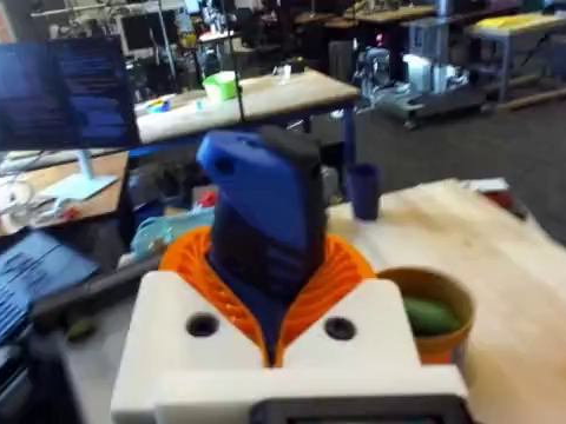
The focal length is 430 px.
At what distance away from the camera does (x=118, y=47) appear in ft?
4.163

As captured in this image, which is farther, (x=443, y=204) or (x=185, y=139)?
(x=185, y=139)

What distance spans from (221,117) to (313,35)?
2752 mm

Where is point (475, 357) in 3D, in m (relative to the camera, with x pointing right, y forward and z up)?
(0.250, 0.580, -0.190)

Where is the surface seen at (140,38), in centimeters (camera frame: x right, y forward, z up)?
(-129.7, 384.1, 159.0)

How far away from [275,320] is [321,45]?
181.70 inches

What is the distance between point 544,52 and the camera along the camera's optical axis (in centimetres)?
388.8

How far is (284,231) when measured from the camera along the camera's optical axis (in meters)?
0.153

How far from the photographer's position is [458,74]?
3.869 m

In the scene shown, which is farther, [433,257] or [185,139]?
[185,139]

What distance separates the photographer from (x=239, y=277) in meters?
0.162

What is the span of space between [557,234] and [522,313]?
1.717m

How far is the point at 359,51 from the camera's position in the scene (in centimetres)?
421.2

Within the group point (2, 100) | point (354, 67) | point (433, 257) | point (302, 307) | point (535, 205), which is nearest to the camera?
point (302, 307)

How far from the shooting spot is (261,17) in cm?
459.8

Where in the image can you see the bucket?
(439, 309)

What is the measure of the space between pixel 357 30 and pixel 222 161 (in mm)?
4445

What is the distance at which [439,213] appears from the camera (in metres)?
0.906
